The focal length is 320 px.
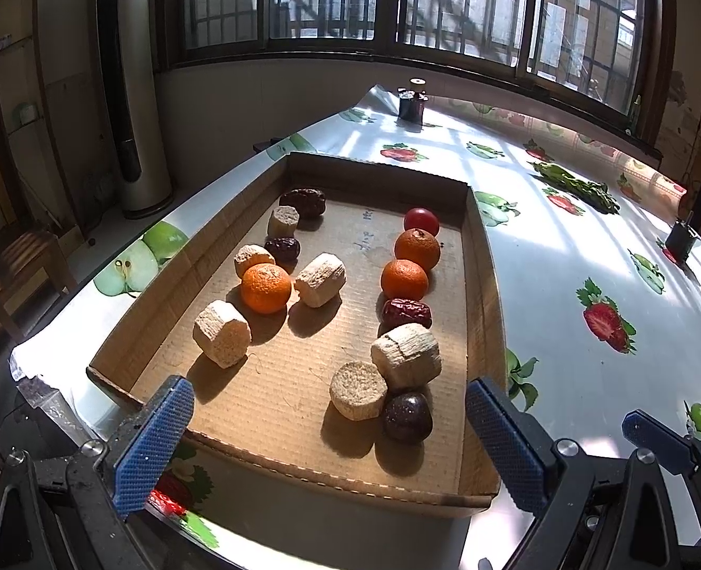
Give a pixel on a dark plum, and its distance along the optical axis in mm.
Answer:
(407, 418), 145 mm

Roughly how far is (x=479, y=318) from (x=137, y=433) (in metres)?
0.20

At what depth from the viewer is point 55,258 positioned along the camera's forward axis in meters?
0.72

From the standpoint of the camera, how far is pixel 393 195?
333mm

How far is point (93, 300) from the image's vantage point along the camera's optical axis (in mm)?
183

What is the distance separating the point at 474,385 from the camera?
0.338 feet

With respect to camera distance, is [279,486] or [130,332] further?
[130,332]

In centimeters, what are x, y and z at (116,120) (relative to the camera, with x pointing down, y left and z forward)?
(-87.7, 122.5, 121.2)

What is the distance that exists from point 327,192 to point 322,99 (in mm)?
1219

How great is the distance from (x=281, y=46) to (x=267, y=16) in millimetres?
196

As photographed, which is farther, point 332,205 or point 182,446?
point 332,205

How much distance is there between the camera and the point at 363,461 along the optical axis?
144 mm

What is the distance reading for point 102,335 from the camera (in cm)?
17.1

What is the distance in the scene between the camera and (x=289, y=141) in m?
0.40

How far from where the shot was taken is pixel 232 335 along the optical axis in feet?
0.56

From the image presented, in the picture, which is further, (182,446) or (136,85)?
(136,85)

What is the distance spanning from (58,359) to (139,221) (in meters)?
1.84

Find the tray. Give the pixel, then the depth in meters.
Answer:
[481,265], 0.230 meters

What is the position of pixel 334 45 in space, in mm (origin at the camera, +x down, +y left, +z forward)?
(-1133, 57, 1229)
